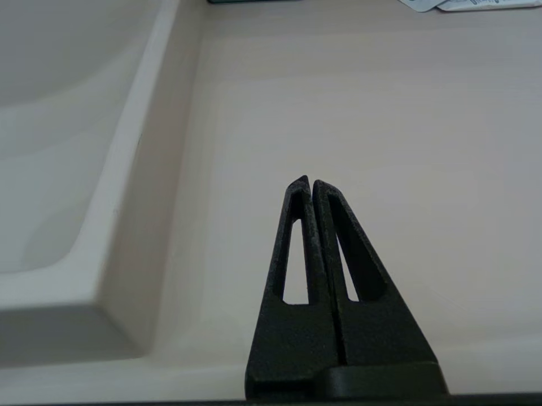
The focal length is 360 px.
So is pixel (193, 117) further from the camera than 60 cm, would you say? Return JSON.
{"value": false}
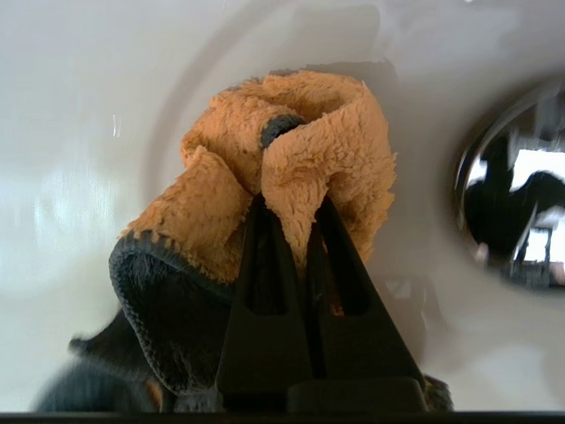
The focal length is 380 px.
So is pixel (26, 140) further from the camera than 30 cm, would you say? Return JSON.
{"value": false}
